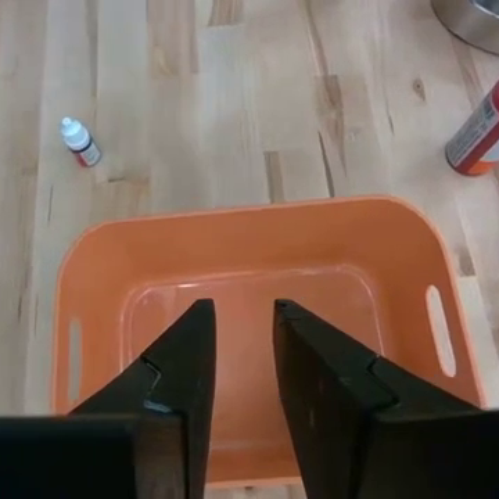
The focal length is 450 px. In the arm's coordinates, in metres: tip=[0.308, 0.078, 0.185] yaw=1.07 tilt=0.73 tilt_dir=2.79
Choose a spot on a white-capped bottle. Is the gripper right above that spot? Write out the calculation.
White-capped bottle: at (75, 133)
Going straight down, the gripper lands at: (267, 382)
Error right in the image ≈ -0.127 m
Error up in the image ≈ 0.167 m
Image right, in the arm's axes = (cos(yaw), sin(yaw)) = (cos(1.07), sin(1.07)) = (0.480, 0.877)
Image up, in the arm's axes = (-sin(yaw), cos(yaw)) = (-0.877, 0.480)
Move = error right · image right + error up · image up = -0.127 · (0.480, 0.877) + 0.167 · (-0.877, 0.480) = (-0.207, -0.031) m
New position = tip + move = (0.308, 0.078) + (-0.207, -0.031) = (0.101, 0.047) m
Distance to move = √((-0.207)² + (-0.031)²) = 0.209 m
Lined up (within 0.02 m)? 0.209 ≥ 0.02, so no
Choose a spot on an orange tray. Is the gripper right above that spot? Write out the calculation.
Orange tray: at (345, 255)
Going straight down, the gripper lands at: (267, 382)
Error right in the image ≈ 0.054 m
Error up in the image ≈ 0.078 m
Image right, in the arm's axes = (cos(yaw), sin(yaw)) = (cos(1.07), sin(1.07)) = (0.480, 0.877)
Image up, in the arm's axes = (-sin(yaw), cos(yaw)) = (-0.877, 0.480)
Move = error right · image right + error up · image up = 0.054 · (0.480, 0.877) + 0.078 · (-0.877, 0.480) = (-0.042, 0.085) m
New position = tip + move = (0.308, 0.078) + (-0.042, 0.085) = (0.266, 0.163) m
Distance to move = √((-0.042)² + 0.085²) = 0.095 m
Lined up (within 0.02 m)? 0.095 ≥ 0.02, so no
